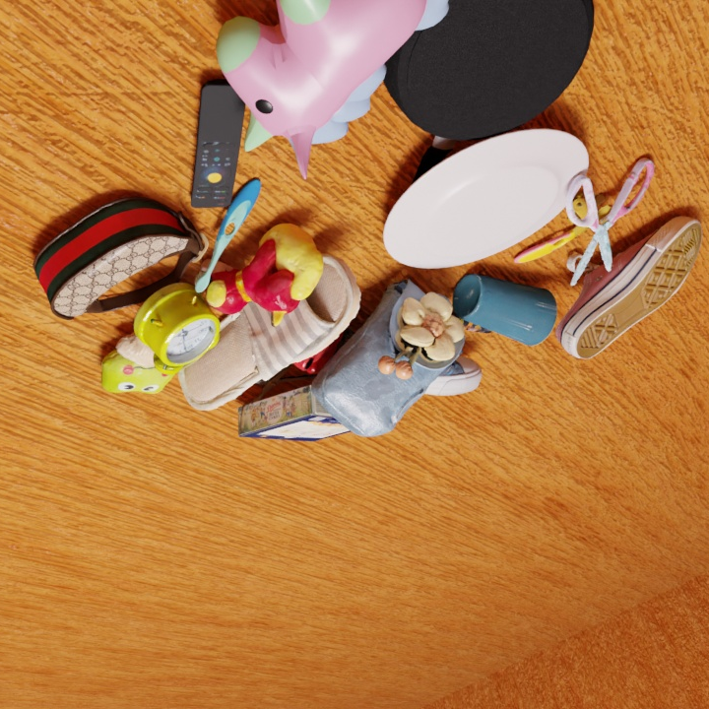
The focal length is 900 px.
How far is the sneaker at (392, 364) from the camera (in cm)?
119.1
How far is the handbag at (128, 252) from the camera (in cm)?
91.3
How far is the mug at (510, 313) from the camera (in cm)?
115.3
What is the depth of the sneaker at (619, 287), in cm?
117.3
